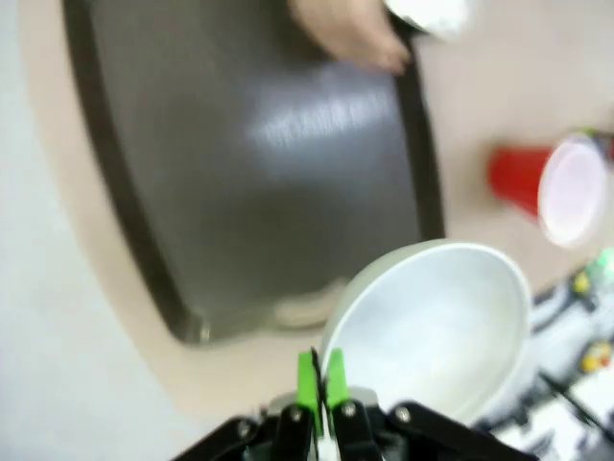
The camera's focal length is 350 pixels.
Operator: Going by depth from the camera, is the spot at [454, 443] the nearer one relative to the white bowl at [432, 327]?
A. Yes B. No
Robot: A. Yes
Operator: Report the depth value at the spot at [206, 219].
A. 0.07 metres B. 0.30 metres C. 0.62 metres D. 0.15 metres
Robot: B. 0.30 metres
Operator: What is the true 3D distance from the spot at [91, 232] to the spot at [187, 63]?
A. 0.27 metres B. 0.17 metres
Robot: B. 0.17 metres
Operator: Measure how far the spot at [214, 181] and the white bowl at [432, 327] are from each other.
A. 0.82 metres B. 0.42 metres C. 0.22 metres
Robot: C. 0.22 metres
Operator: Camera distance of the spot at [91, 232]?
A. 0.50 metres B. 1.49 metres C. 0.29 metres D. 0.86 metres
Robot: C. 0.29 metres
Operator: Estimate how far the spot at [206, 219] lies from the spot at [454, 443] in the physical scene.
A. 0.16 metres B. 0.10 metres C. 0.45 metres D. 0.27 metres
Robot: D. 0.27 metres
